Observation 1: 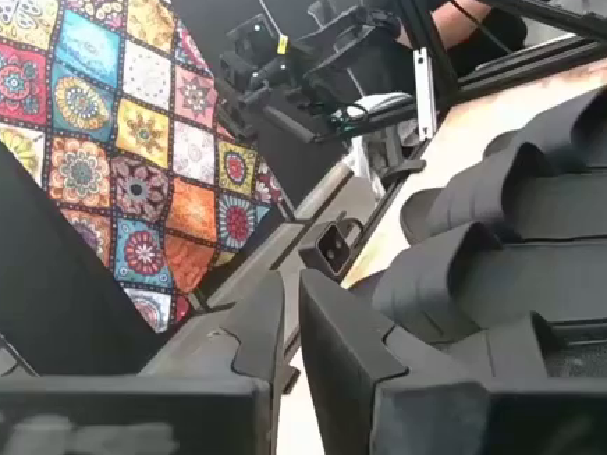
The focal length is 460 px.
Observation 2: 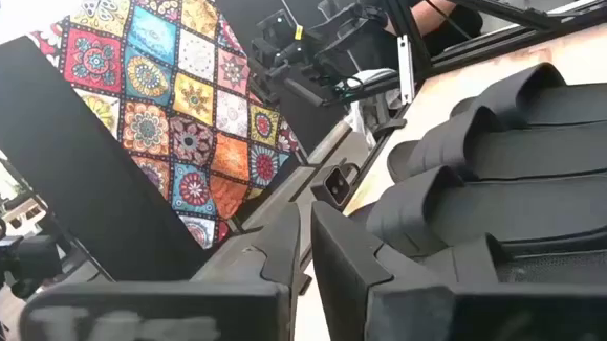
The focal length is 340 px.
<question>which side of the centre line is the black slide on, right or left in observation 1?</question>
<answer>right</answer>
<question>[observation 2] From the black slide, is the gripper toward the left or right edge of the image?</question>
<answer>left</answer>
